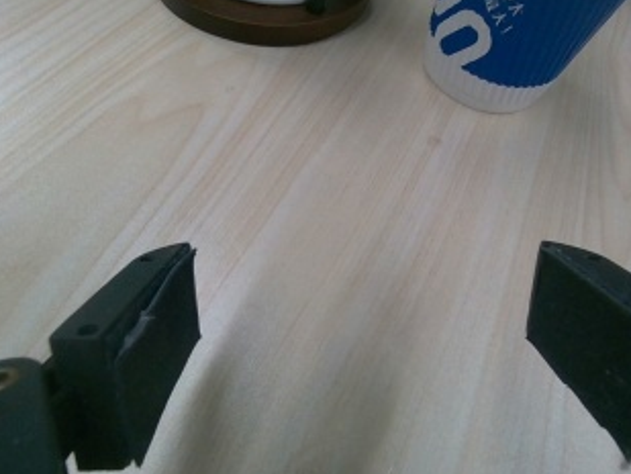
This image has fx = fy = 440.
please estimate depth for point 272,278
From the lens, point 272,278 is about 137 mm away.
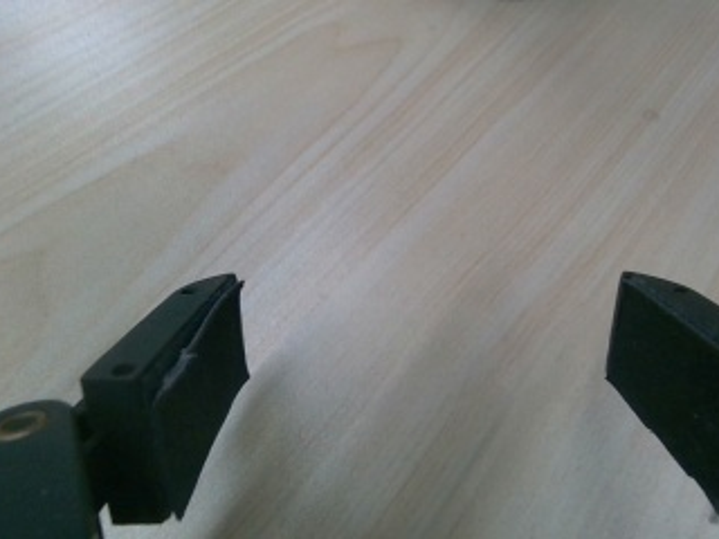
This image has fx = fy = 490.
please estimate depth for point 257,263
From the lens, point 257,263 is about 130 mm away.
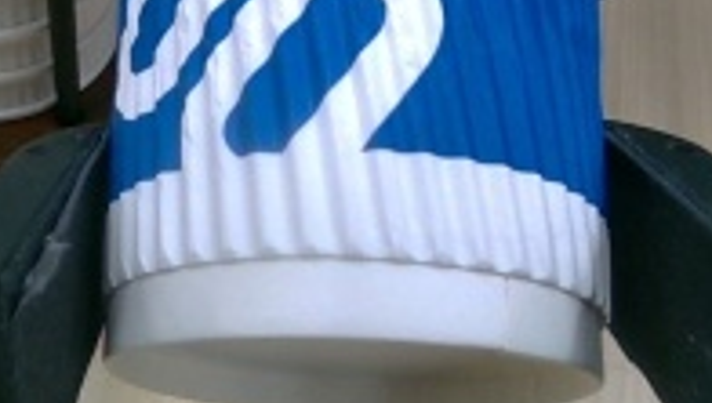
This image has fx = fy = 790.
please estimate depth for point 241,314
From the lens, point 241,314 is about 67 mm away.
